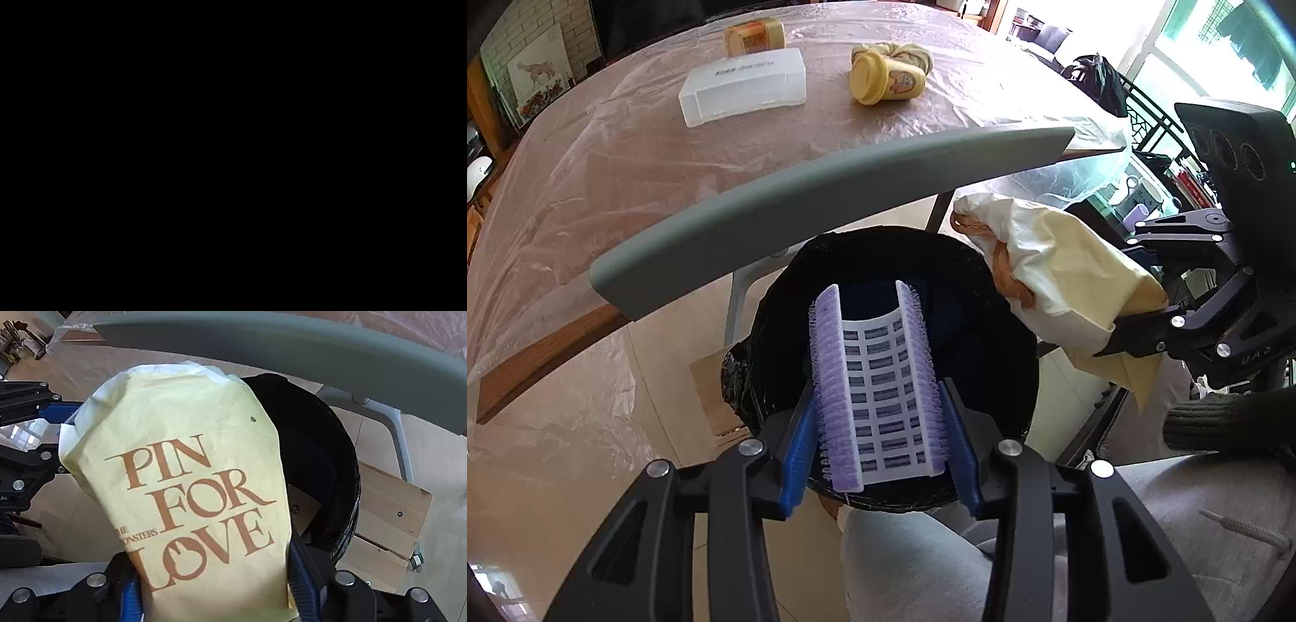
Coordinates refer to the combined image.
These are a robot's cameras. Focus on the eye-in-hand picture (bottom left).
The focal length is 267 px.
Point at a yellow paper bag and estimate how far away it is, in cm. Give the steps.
Position in the image: (182, 502)
Endpoints: (118, 536), (280, 462)
Apparent span = √((280 − 118)² + (536 − 462)²) = 178 px
True span ≈ 6.7 cm
Distance = focal length × true span ÷ apparent span = 267 × 6.7 ÷ 178 = 10.1 cm
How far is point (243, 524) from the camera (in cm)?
9.5
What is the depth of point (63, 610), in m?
0.063
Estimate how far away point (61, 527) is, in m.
1.340
